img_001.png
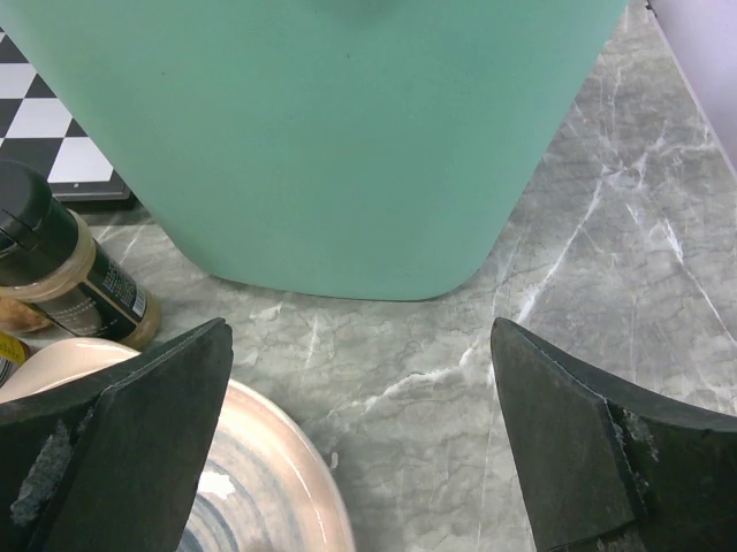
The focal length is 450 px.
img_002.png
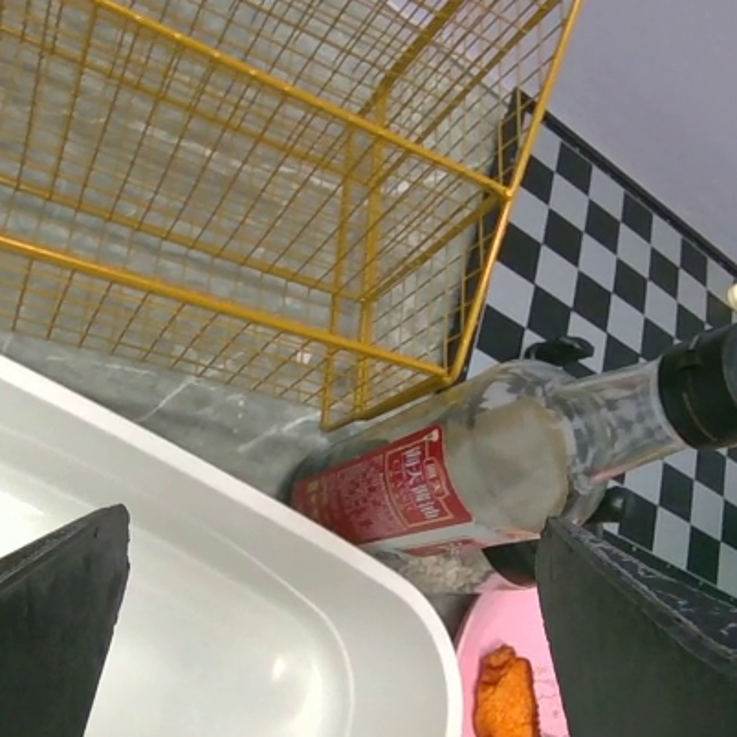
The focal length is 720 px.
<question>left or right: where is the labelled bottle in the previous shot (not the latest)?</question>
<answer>left</answer>
